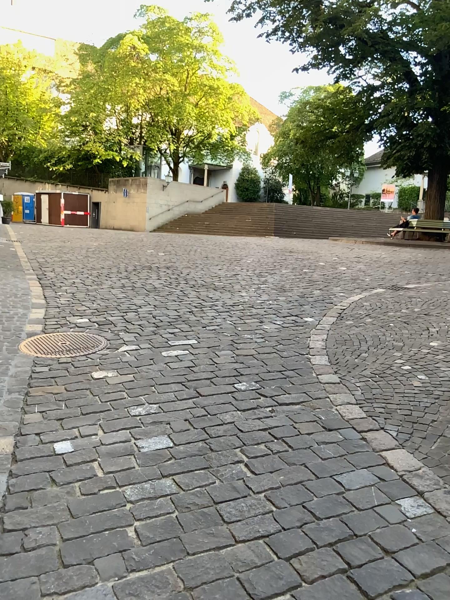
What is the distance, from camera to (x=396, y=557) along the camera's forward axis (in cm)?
197

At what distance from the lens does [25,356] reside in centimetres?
395

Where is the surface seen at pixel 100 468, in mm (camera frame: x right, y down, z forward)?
(-600, 854, 2432)

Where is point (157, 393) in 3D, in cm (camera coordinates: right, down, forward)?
(-46, 68, 340)

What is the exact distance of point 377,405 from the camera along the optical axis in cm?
336

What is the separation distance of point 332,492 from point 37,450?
149cm

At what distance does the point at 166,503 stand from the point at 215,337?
2648mm

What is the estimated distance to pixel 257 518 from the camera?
2.14 meters

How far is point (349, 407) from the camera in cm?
334

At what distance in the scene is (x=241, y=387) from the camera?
143 inches

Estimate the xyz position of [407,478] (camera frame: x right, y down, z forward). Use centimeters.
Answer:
(93, 94, 253)

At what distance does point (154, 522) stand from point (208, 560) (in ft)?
1.00

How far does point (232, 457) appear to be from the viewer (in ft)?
8.65

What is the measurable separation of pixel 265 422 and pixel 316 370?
3.60ft

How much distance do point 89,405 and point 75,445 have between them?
0.52 meters

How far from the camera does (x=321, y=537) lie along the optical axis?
2055 millimetres

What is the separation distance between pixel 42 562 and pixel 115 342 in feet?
8.94

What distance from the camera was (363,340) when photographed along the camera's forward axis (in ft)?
15.8
